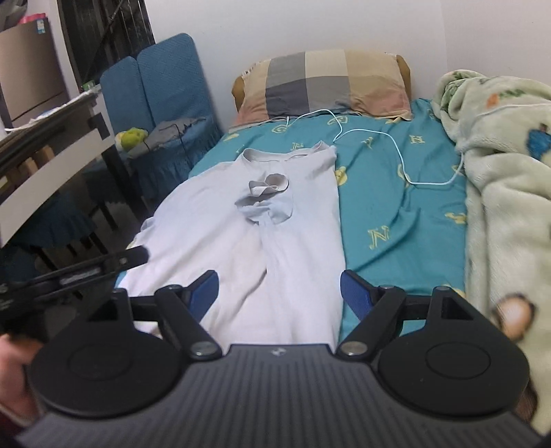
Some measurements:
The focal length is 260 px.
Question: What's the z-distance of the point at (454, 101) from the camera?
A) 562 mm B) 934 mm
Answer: A) 562 mm

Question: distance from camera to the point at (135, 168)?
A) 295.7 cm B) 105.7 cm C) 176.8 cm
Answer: B) 105.7 cm

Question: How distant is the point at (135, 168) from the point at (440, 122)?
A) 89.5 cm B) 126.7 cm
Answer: B) 126.7 cm

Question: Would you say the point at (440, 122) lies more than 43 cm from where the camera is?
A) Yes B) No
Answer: A) Yes

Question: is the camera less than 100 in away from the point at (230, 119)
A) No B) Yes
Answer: B) Yes

